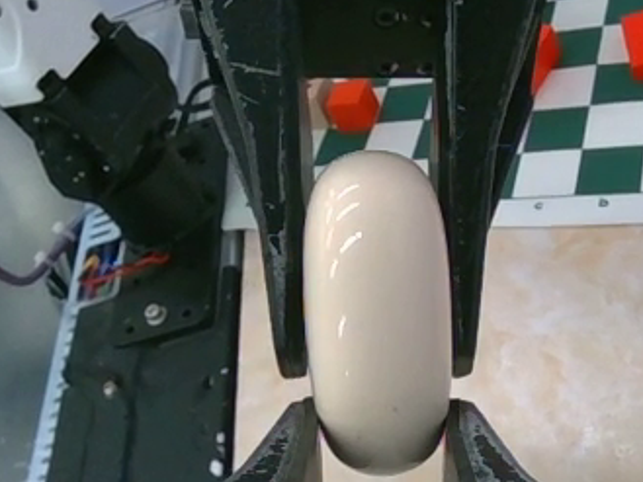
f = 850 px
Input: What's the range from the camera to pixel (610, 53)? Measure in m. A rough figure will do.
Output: Approximately 0.54 m.
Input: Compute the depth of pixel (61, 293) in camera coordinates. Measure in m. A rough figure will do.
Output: About 0.61 m.
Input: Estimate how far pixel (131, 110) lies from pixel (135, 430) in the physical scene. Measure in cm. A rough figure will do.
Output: That's roughly 19 cm.
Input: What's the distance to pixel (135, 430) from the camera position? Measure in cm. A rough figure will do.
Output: Around 50 cm.
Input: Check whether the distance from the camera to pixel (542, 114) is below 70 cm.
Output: Yes.
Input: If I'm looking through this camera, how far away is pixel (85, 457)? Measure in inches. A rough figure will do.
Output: The depth is 20 in.
